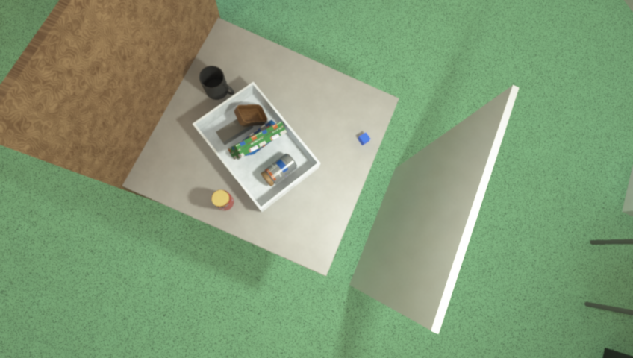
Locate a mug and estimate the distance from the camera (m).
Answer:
(213, 80), 1.323 m

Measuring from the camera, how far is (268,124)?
1.249m

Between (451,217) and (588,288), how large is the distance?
1735 mm

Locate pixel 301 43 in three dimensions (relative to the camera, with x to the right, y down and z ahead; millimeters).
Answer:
(-94, -880, 2294)

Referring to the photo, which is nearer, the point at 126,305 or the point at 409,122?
the point at 126,305

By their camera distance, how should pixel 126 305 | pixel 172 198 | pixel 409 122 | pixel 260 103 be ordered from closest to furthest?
pixel 172 198 → pixel 260 103 → pixel 126 305 → pixel 409 122

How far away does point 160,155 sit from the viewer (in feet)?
4.118

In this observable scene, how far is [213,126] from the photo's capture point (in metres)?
1.290

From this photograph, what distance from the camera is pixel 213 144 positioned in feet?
4.191

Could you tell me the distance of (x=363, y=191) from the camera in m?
2.143

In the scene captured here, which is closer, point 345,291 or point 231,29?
point 231,29

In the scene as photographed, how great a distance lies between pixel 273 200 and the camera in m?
1.196

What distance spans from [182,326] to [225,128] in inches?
48.81

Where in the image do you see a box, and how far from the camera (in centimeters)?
[257,140], 112.5 centimeters

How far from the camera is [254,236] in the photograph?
48.52 inches

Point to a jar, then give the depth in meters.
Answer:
(279,169), 1.216 meters

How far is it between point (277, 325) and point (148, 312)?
0.695m

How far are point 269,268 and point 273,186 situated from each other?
88.9 centimetres

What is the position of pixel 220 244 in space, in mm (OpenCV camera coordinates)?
(-545, 371, 2007)

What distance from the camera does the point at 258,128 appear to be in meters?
1.260
